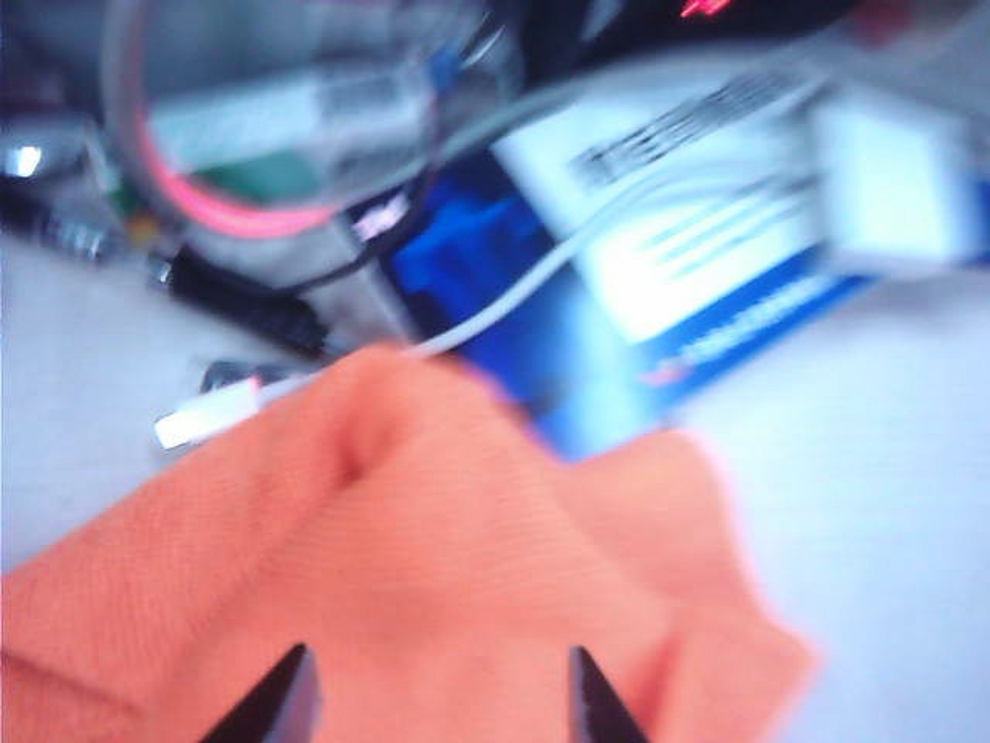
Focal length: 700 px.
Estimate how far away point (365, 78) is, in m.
0.200
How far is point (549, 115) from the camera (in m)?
0.205
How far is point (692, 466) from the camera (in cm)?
17.7
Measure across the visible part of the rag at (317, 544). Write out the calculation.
Actual span: about 15.7 cm
Opposite edges: (56, 544), (735, 544)
Span in pixels = 735 - 56 = 679 px
